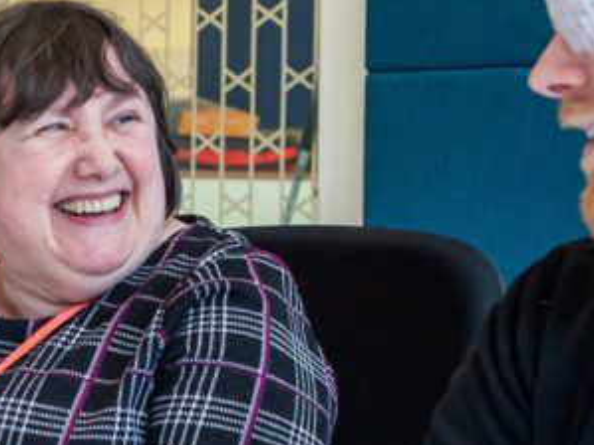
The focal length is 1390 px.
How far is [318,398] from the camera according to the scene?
4.91 feet

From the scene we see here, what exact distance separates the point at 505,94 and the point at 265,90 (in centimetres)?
54

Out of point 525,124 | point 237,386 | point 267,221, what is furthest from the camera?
point 267,221

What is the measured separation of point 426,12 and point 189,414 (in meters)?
1.10

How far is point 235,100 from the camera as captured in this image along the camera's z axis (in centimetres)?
267

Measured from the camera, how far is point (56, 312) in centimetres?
166

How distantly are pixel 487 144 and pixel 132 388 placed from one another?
3.18ft

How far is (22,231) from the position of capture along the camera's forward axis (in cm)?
166

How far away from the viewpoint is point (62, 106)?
65.9 inches

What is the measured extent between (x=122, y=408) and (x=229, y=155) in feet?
4.12

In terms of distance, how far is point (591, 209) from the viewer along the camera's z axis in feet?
3.48

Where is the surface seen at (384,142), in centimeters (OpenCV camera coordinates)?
(15, -14, 238)

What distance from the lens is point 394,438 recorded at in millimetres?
1542

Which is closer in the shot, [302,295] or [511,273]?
[302,295]

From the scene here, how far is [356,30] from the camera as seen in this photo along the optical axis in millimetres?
2456

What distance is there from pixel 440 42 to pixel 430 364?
91 cm

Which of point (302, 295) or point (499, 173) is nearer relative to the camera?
point (302, 295)

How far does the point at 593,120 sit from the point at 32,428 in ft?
2.37

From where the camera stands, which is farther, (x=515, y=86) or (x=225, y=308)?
(x=515, y=86)

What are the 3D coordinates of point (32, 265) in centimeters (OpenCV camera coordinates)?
(-31, 5, 164)

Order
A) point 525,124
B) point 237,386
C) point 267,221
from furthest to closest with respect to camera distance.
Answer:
point 267,221 → point 525,124 → point 237,386

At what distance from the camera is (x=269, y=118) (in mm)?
2612

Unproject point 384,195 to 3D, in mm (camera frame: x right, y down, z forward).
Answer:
(146, -46, 2389)
